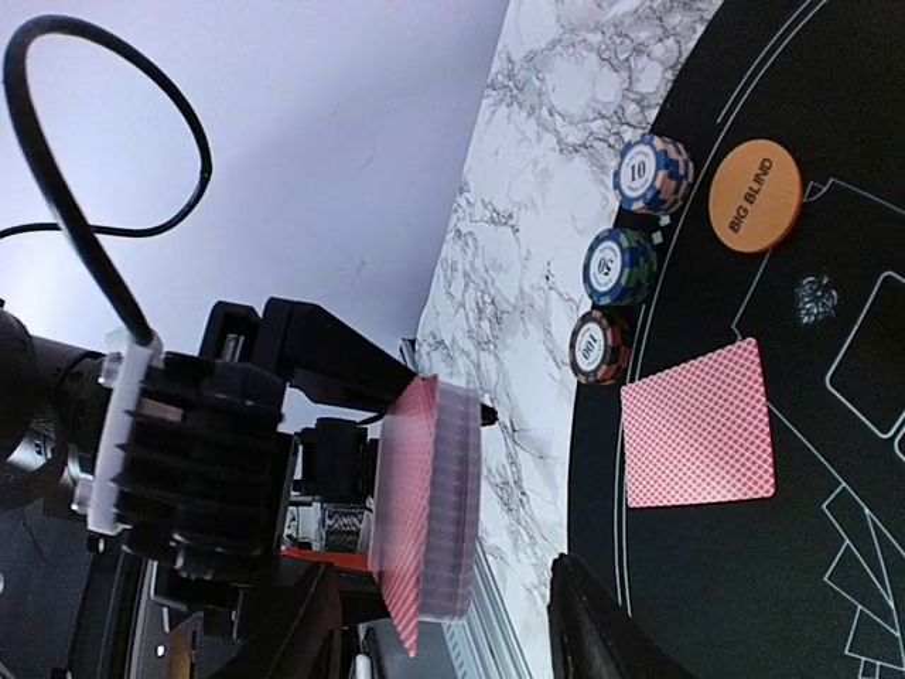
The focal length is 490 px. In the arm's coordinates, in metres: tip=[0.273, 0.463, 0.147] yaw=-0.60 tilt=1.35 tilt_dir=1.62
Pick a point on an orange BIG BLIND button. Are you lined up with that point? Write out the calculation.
Orange BIG BLIND button: at (755, 190)
Going straight down, the gripper lands at: (790, 528)
Error right in the image ≈ 0.026 m, after correcting for the viewing angle (in raw pixels, the point is left of the landing spot)
Error up in the image ≈ 0.130 m
Image right, in the arm's axes = (cos(yaw), sin(yaw)) = (cos(-0.60), sin(-0.60)) = (0.825, -0.565)
Image up, in the arm's axes = (-sin(yaw), cos(yaw)) = (0.565, 0.825)
Move = error right × image right + error up × image up = 0.026 × (0.825, -0.565) + 0.130 × (0.565, 0.825) = (0.095, 0.093) m
Target = tip + move = (0.273, 0.463) + (0.095, 0.093) = (0.368, 0.556) m
Distance to move = √(0.095² + 0.093²) = 0.133 m
Lined up (within 0.02 m)? 0.133 ≥ 0.02, so no
